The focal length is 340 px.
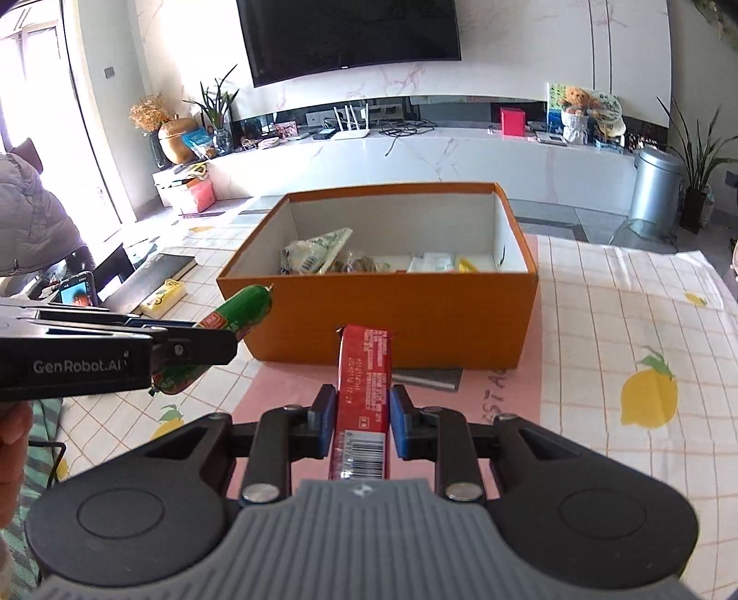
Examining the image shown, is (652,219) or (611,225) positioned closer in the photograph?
(652,219)

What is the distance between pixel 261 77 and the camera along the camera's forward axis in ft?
5.176

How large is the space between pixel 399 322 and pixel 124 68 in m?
2.953

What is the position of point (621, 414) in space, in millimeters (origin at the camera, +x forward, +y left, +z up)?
(253, -243, -98)

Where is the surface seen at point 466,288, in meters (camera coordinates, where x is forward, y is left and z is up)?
(0.266, -0.079, 0.019)

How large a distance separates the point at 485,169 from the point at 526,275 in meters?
1.455

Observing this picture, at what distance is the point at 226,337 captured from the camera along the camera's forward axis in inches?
6.28

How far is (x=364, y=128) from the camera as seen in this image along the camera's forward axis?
5.591ft

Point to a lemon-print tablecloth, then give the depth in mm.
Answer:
[623,346], 311 mm

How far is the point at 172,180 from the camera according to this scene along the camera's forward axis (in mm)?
1840

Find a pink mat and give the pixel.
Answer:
(286,388)

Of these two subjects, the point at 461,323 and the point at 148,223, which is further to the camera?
the point at 148,223

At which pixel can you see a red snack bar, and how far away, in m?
(365,379), 0.141 m

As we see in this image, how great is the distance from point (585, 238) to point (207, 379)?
142.5 centimetres

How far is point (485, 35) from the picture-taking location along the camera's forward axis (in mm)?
1195

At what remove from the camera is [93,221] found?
2.034m

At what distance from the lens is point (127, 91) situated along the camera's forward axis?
173.4cm

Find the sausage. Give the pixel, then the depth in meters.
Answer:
(240, 309), 0.178 meters

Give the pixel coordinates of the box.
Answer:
(392, 323)

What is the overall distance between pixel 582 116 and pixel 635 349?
1.499 meters

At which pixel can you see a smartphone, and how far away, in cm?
(76, 296), 33.3 cm

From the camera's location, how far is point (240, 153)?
1826 millimetres

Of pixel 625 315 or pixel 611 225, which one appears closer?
pixel 625 315
